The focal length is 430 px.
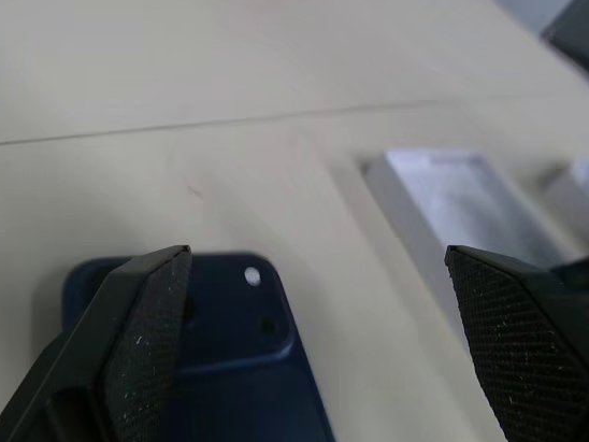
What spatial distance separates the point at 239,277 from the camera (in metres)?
0.156

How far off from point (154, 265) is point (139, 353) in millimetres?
19

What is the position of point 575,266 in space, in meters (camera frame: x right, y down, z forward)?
(0.151, 0.024, 0.230)

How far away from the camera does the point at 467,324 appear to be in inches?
3.77

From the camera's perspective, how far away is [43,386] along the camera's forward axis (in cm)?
5.6

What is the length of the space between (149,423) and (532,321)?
0.067 meters

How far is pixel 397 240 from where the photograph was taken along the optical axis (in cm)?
23.1

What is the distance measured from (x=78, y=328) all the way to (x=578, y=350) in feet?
0.243

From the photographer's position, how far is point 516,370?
75 millimetres

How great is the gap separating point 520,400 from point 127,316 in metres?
0.068

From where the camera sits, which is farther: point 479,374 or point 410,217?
point 410,217

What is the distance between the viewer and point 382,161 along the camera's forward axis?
0.816 ft

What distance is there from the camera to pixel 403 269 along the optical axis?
0.219 meters

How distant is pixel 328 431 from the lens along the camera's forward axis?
14.1cm

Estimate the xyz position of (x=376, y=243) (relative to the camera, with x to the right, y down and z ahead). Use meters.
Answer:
(0.043, 0.012, 0.223)

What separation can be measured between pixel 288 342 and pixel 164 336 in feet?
0.246

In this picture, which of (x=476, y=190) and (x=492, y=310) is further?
(x=476, y=190)

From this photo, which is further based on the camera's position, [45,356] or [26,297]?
[26,297]

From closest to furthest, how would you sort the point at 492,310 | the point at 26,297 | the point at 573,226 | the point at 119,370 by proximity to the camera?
the point at 119,370, the point at 492,310, the point at 26,297, the point at 573,226

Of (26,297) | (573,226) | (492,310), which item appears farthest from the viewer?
(573,226)

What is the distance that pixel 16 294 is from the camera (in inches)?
5.27

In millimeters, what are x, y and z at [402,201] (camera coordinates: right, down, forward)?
(60, -11, 237)
